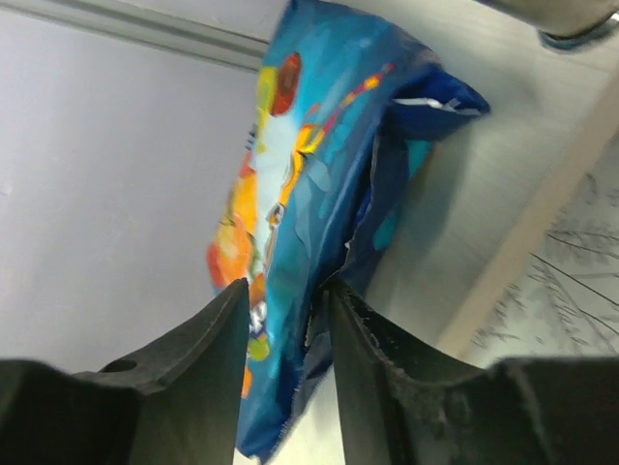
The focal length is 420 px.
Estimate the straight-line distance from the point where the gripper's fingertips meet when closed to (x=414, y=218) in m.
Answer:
0.056

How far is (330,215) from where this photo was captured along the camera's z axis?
0.419 ft

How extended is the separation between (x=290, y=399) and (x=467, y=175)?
10.5cm

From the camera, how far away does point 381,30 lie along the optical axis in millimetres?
144

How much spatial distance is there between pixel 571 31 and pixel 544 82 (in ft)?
0.046

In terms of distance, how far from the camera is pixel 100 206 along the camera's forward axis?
448mm

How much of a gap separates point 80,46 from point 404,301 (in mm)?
449

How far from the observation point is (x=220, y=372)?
9.1cm

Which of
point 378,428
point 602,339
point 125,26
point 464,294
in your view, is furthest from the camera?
point 125,26

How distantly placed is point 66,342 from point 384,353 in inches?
18.31

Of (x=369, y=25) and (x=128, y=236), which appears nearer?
(x=369, y=25)

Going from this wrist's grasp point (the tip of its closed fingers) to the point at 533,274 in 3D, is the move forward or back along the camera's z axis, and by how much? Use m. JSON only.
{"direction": "forward", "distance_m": 0.038}

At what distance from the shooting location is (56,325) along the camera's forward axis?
0.436m

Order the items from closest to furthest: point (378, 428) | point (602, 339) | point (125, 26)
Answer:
point (378, 428), point (602, 339), point (125, 26)

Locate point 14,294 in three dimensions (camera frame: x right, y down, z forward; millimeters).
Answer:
(-309, 64, 418)

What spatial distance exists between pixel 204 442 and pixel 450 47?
0.490 ft

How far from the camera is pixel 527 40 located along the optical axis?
126 millimetres

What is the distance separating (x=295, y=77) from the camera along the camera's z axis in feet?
0.577

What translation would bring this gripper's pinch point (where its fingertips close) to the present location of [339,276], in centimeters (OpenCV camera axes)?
(1.8, -0.5, -0.6)

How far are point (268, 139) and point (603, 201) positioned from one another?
13.9cm

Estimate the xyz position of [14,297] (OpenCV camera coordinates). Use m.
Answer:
(-0.308, 0.068, 0.419)

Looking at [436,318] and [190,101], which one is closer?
[436,318]

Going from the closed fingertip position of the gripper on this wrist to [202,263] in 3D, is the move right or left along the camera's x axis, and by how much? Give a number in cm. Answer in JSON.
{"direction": "left", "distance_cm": 12.0}

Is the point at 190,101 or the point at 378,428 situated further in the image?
the point at 190,101

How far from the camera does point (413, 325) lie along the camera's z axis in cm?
15.9

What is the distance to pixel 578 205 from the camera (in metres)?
0.172

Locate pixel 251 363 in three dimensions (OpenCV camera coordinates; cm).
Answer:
(-2.5, 5.6, 17.6)
